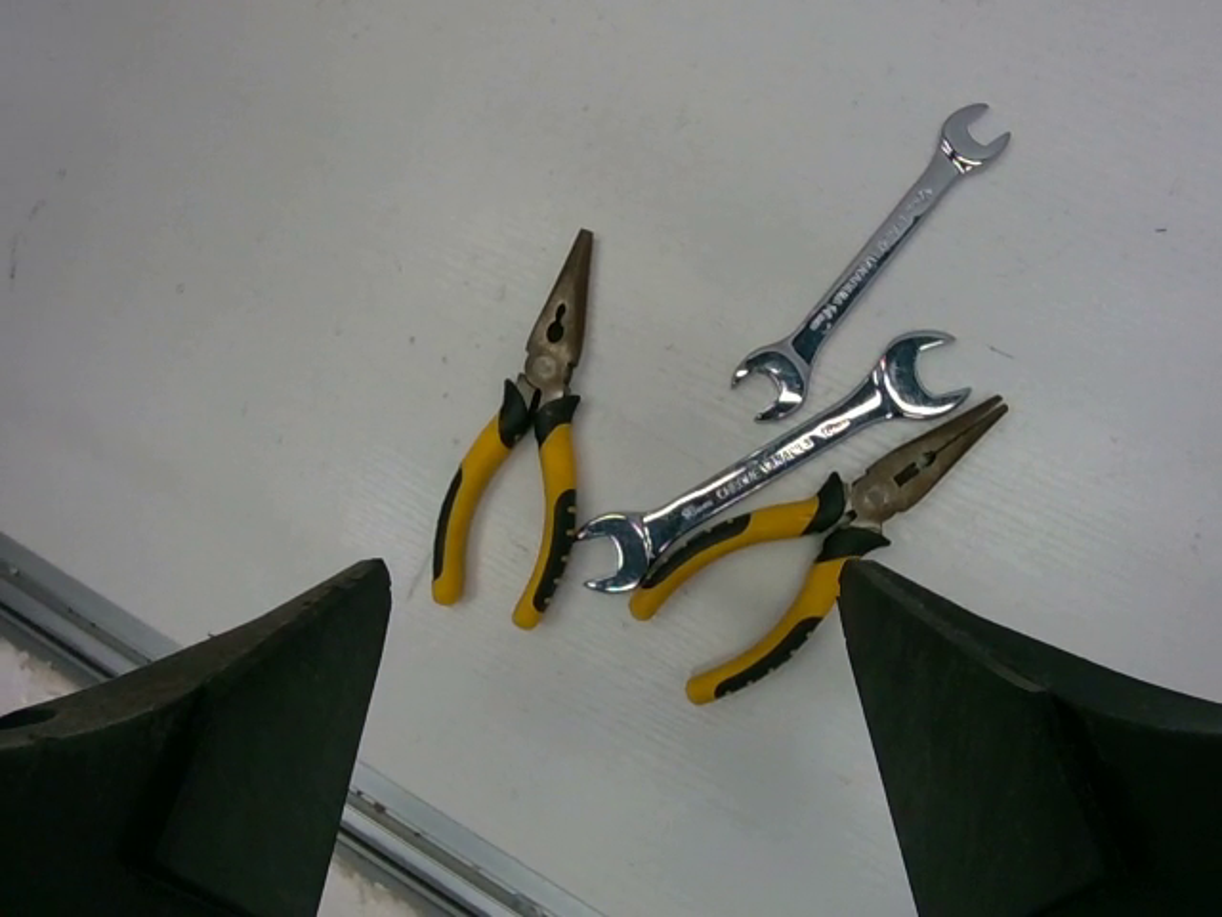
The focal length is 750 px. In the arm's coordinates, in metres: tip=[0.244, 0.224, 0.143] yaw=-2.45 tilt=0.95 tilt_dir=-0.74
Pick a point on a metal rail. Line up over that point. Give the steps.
Metal rail: pixel (384, 805)
Where the gripper would land: (685, 558)
Error right in the picture ≈ -0.132 m
Error up in the picture ≈ -0.106 m
Picture right, in the arm's axes = (cos(yaw), sin(yaw)) = (cos(-2.45), sin(-2.45)) = (-0.770, -0.638)
Picture up, in the arm's axes = (-sin(yaw), cos(yaw)) = (0.638, -0.770)
Move = error right * picture right + error up * picture up = -0.132 * (-0.770, -0.638) + (-0.106) * (0.638, -0.770) = (0.034, 0.166) m
New position = tip + move = (0.244, 0.224) + (0.034, 0.166) = (0.278, 0.390) m
Distance to move = sqrt(0.034^2 + 0.166^2) = 0.169 m
Lined up before the move (within 0.02 m)? 0.169 >= 0.02, so no
